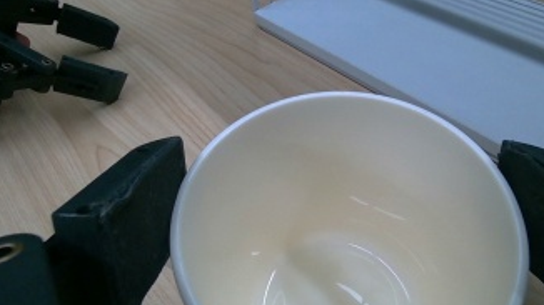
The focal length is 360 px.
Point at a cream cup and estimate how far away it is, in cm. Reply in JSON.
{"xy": [349, 220], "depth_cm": 12.8}
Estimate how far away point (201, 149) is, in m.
0.225
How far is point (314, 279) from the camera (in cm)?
12.0
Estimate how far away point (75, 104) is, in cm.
26.1
